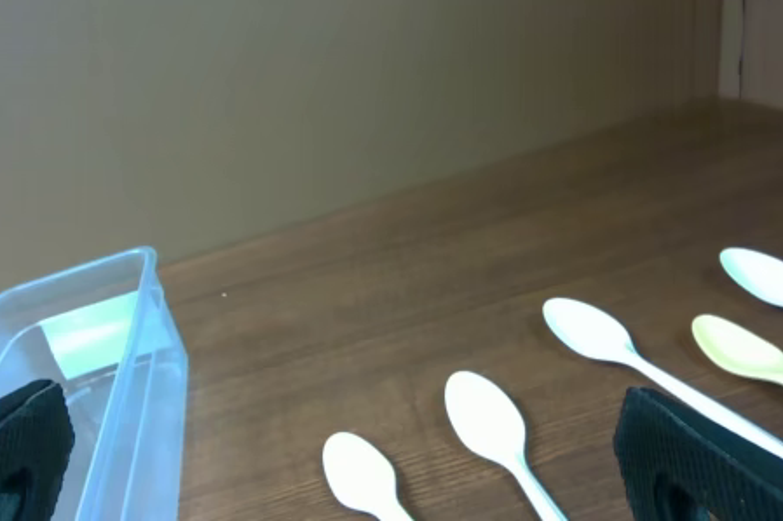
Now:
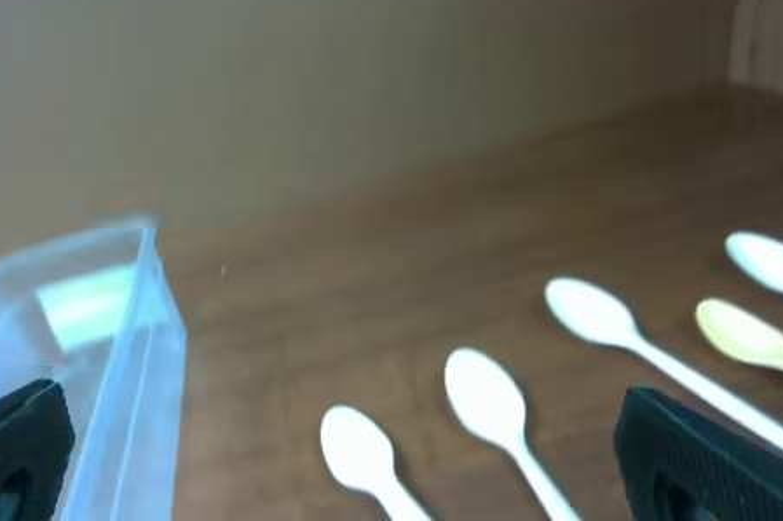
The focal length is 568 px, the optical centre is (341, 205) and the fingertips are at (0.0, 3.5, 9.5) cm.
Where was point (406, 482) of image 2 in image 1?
[407, 503]
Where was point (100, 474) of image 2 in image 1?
[105, 498]
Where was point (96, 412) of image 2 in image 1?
[101, 436]
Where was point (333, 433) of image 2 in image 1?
[335, 456]
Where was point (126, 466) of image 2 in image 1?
[130, 493]
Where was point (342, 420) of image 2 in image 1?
[344, 444]
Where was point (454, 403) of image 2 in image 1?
[454, 424]
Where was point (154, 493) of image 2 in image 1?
[159, 517]
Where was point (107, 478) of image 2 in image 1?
[112, 501]
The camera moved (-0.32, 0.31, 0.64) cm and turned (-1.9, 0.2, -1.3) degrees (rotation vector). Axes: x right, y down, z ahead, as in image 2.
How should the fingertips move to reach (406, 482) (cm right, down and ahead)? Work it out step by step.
In image 1: (407, 503)
Lens distortion: small
Corrected for the turn = (407, 503) rotated by (1.9, -0.2, 1.3) degrees = (397, 481)
Parallax in x = 397 − 406 = -9 px, too small to triangulate
Depth ≈ 29.0 cm
Right of the camera ≈ 3.3 cm
Down from the camera ≈ 14.3 cm
Offset = (right, down, depth) − fingertips = (3.3, 14.3, 29.0) − (0.0, 3.5, 9.5) = (3.3, 10.8, 19.5) cm
Would closing now pinch that exact spot? no
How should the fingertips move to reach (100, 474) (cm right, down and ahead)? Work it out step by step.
In image 1: (105, 498)
Lens distortion: small
Corrected for the turn = (105, 498) rotated by (1.9, -0.2, 1.3) degrees = (100, 470)
Parallax in y = 470 − 474 = -4 px, too small to triangulate
Depth ≈ 23.2 cm
Right of the camera ≈ -10.0 cm
Down from the camera ≈ 11.1 cm
Offset = (right, down, depth) − fingertips = (-10.0, 11.1, 23.2) − (0.0, 3.5, 9.5) = (-10.0, 7.6, 13.7) cm
Would closing now pinch that exact spot? no
